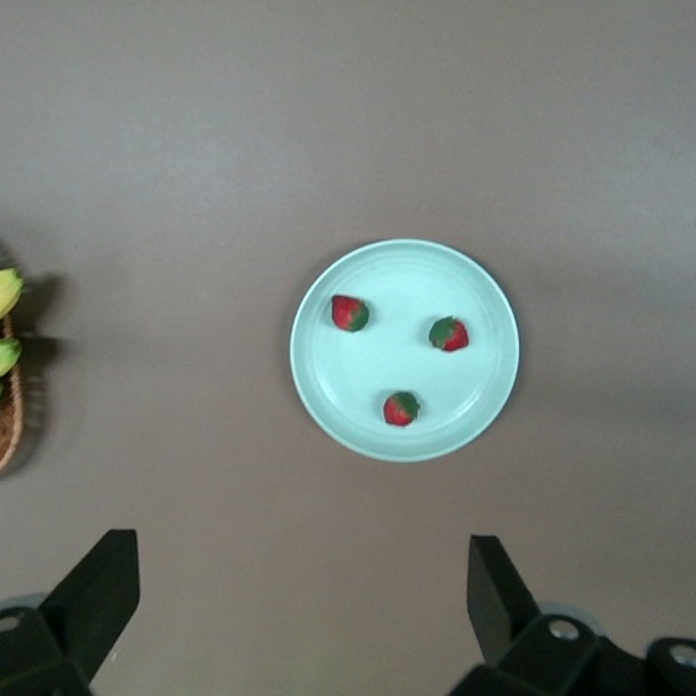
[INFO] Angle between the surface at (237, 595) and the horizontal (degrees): 0
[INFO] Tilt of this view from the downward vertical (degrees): 14
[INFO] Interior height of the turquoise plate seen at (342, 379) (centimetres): 2.2
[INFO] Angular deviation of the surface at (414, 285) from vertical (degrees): 86
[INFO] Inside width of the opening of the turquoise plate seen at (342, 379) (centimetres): 19.1
